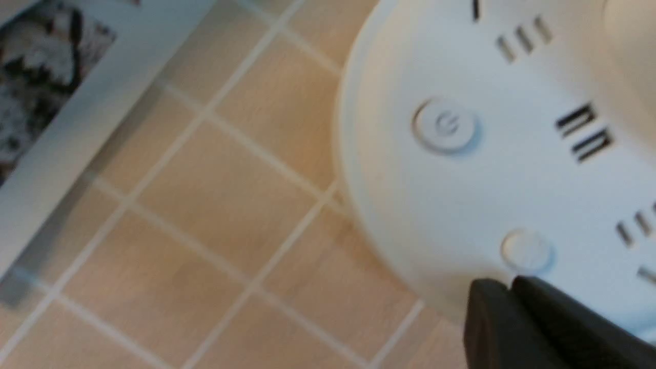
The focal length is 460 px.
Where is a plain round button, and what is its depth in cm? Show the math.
Pixel: (525, 250)
Opposite edges: (506, 236), (545, 268)
Span in the image = √((545 - 506)² + (268 - 236)²) = 50 px
Actual span ≈ 1.4 cm
Distance = focal length · actual span / span in the image = 460 · 1.4 / 50 = 12.9 cm
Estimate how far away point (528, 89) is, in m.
0.13
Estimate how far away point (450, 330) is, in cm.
15.9
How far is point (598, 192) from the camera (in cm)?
12.9
